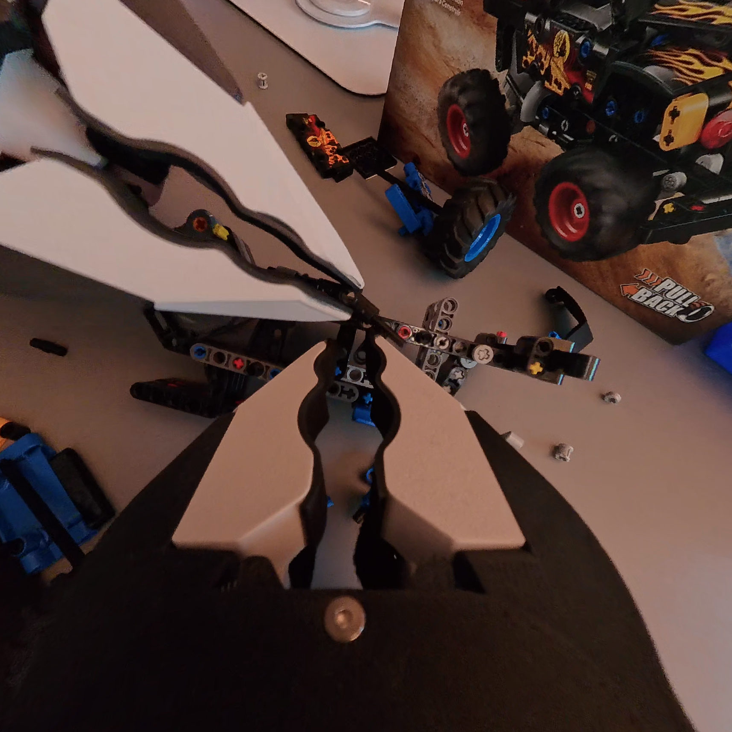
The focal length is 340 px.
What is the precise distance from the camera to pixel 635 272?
0.748ft

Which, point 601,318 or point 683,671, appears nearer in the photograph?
point 683,671

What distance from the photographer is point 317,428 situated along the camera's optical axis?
0.349 ft

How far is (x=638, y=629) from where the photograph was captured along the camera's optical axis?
53 millimetres

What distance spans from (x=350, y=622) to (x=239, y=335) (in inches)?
4.75

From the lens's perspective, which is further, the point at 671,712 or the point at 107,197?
the point at 107,197

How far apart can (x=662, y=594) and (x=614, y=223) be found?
20.3cm

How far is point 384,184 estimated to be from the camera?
10.37 inches

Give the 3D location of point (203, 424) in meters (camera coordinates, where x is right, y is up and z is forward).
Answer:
(-0.084, -0.030, 0.171)

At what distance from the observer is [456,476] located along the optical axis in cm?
7.7

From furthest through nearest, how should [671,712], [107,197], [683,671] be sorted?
[683,671] → [107,197] → [671,712]

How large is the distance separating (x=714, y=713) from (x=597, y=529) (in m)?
0.085

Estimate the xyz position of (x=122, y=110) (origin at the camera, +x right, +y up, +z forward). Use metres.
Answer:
(-0.060, 0.063, 0.084)

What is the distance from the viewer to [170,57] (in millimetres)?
85

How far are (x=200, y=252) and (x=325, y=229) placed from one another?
40 mm

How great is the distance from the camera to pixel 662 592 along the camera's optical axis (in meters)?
0.178

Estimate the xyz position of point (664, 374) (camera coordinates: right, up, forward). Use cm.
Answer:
(19.3, -0.6, 23.5)

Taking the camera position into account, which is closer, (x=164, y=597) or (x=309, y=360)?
(x=164, y=597)

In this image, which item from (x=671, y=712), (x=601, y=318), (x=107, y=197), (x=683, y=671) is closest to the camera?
(x=671, y=712)

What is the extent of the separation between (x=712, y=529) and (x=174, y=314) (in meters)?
0.297

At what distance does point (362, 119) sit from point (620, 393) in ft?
0.915

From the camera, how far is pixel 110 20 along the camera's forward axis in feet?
0.260

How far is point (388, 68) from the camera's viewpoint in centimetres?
31.7
